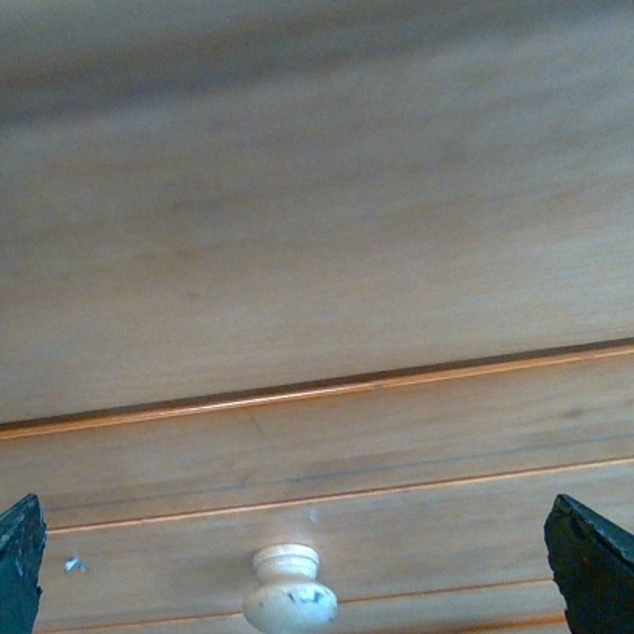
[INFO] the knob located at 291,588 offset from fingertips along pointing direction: 32 mm.
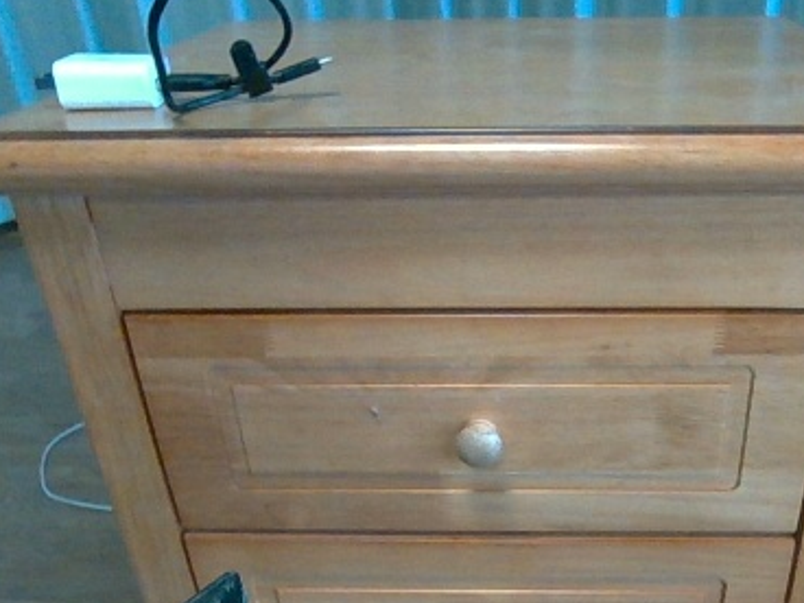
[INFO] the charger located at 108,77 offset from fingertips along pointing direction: 370 mm.
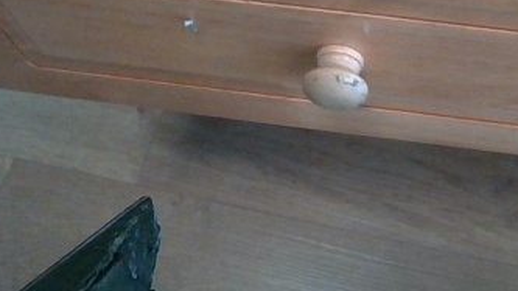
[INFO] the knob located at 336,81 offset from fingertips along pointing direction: 117 mm.
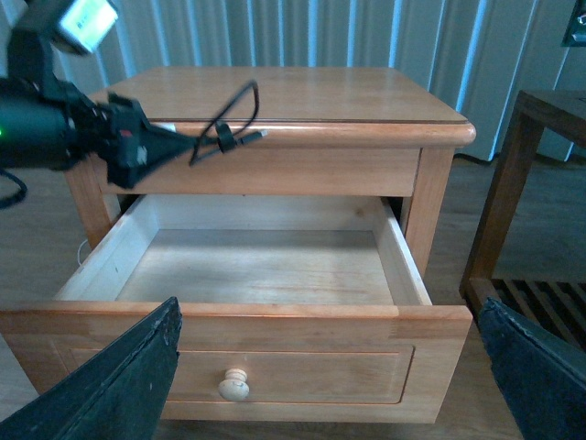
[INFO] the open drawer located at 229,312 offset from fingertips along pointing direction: 127 mm.
